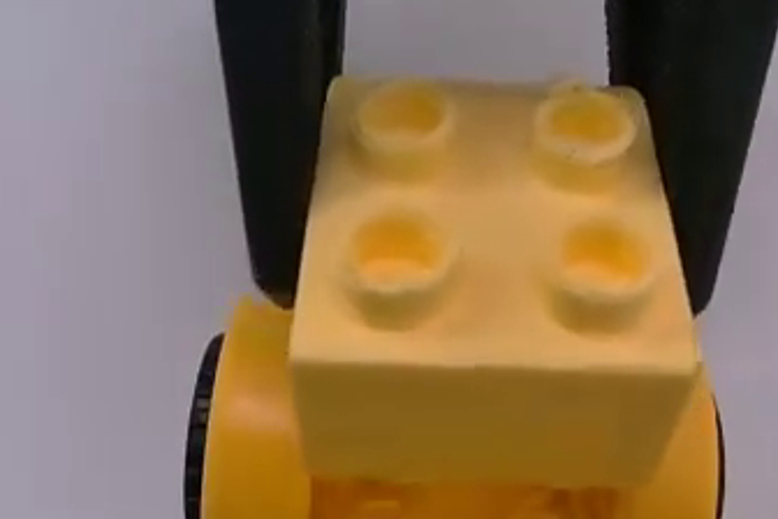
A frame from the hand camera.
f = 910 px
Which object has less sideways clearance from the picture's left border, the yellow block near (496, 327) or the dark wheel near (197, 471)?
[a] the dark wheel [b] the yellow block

a

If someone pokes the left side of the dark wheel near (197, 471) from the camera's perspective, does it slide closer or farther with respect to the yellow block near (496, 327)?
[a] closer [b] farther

a

